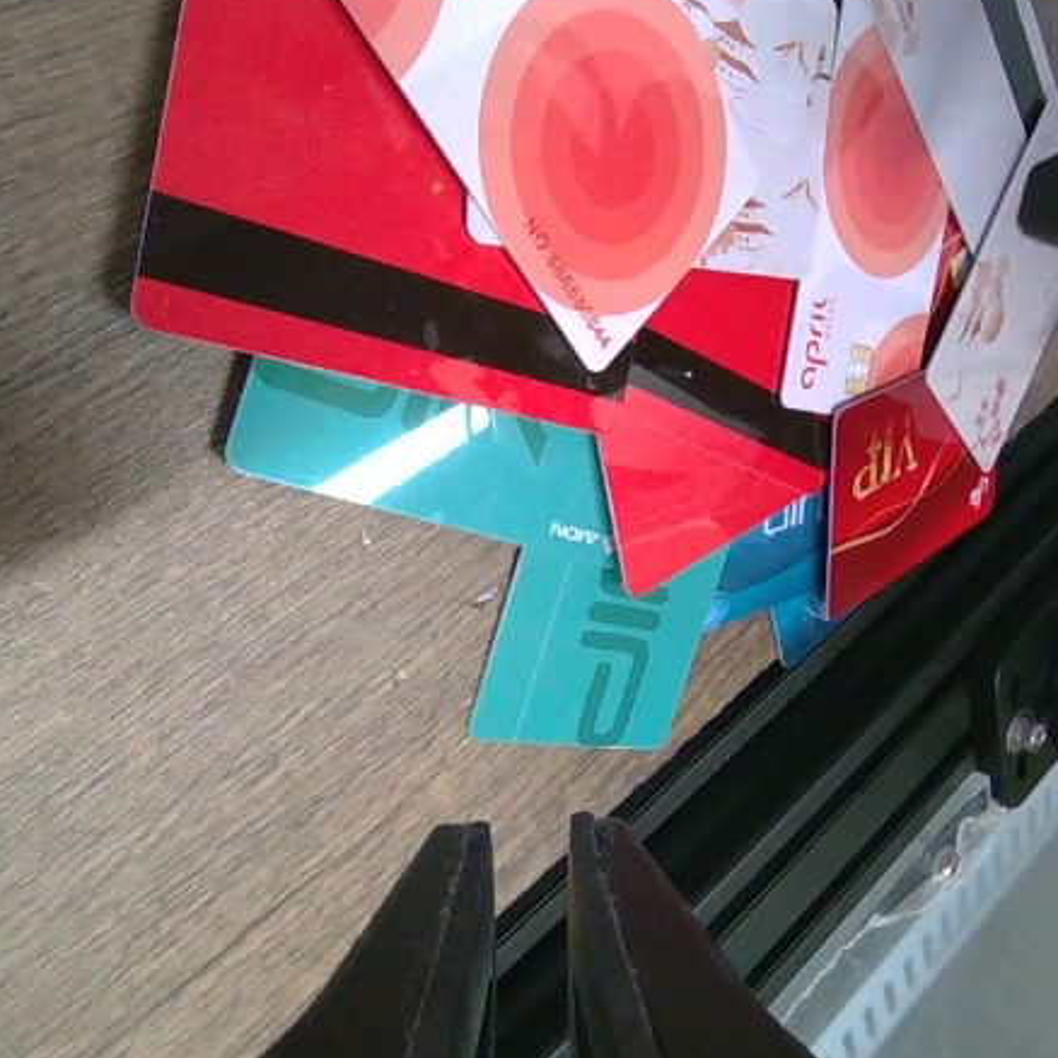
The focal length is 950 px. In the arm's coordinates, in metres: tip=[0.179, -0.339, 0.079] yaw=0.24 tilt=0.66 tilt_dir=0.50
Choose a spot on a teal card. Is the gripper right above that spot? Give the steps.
Teal card: pixel (590, 663)
Spot straight below the gripper: (262, 655)
Offset right in the picture ~ 0.068 m
Offset up in the picture ~ -0.019 m
Picture right, in the arm's axes = (cos(yaw), sin(yaw)) = (cos(0.24), sin(0.24)) = (0.971, 0.238)
Picture up, in the arm's axes = (-sin(yaw), cos(yaw)) = (-0.238, 0.971)
Move = offset right * picture right + offset up * picture up = 0.068 * (0.971, 0.238) + (-0.019) * (-0.238, 0.971) = (0.071, -0.002) m
Target = tip + move = (0.179, -0.339) + (0.071, -0.002) = (0.250, -0.341) m
Distance to move = sqrt(0.071**2 + (-0.002)**2) = 0.071 m
Lined up (within 0.02 m)? 0.071 >= 0.02, so no
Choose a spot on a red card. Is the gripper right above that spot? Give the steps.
Red card: pixel (911, 489)
Spot straight below the gripper: (262, 655)
Offset right in the picture ~ 0.172 m
Offset up in the picture ~ 0.003 m
Picture right, in the arm's axes = (cos(yaw), sin(yaw)) = (cos(0.24), sin(0.24)) = (0.971, 0.238)
Picture up, in the arm's axes = (-sin(yaw), cos(yaw)) = (-0.238, 0.971)
Move = offset right * picture right + offset up * picture up = 0.172 * (0.971, 0.238) + 0.003 * (-0.238, 0.971) = (0.166, 0.044) m
Target = tip + move = (0.179, -0.339) + (0.166, 0.044) = (0.345, -0.295) m
Distance to move = sqrt(0.166**2 + 0.044**2) = 0.172 m
Lined up (within 0.02 m)? 0.172 >= 0.02, so no
